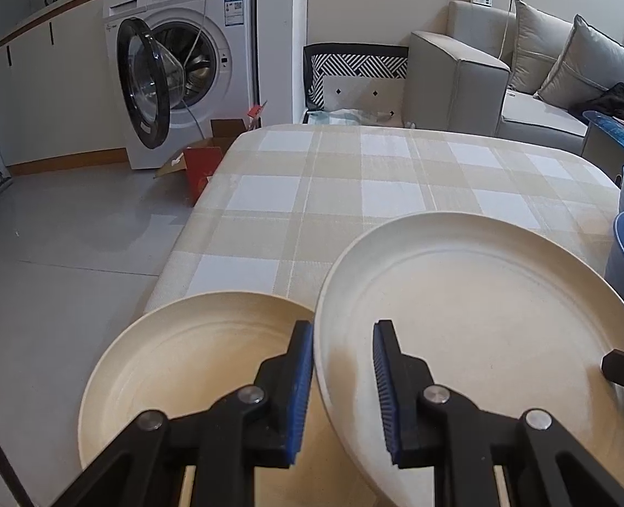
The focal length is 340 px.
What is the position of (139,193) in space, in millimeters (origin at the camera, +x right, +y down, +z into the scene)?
(-704, -234, 1224)

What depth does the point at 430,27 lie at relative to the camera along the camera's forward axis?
4.330 feet

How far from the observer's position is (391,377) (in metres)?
0.084

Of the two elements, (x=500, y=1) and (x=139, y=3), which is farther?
(x=500, y=1)

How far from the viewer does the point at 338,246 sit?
318 mm

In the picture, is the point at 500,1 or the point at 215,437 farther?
the point at 500,1

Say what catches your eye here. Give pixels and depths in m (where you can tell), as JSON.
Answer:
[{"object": "cream plate", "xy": [473, 317], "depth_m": 0.164}, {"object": "checked table", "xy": [402, 176], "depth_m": 0.417}, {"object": "grey sofa", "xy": [539, 114], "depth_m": 0.972}, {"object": "washing machine", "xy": [183, 58]}]

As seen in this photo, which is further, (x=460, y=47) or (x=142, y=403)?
(x=460, y=47)

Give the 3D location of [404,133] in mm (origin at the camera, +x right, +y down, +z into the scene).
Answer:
(152, -201, 521)

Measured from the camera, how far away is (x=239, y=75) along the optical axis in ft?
3.522

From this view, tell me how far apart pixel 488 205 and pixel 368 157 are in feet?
0.589

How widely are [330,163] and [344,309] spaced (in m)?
0.325

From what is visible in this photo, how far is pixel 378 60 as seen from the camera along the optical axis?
1465mm

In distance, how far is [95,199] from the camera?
3.992 feet

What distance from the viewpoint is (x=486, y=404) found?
13.1 centimetres

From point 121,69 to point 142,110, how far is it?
20.4 centimetres

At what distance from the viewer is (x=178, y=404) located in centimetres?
20.0

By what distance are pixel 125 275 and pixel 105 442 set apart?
2.845ft
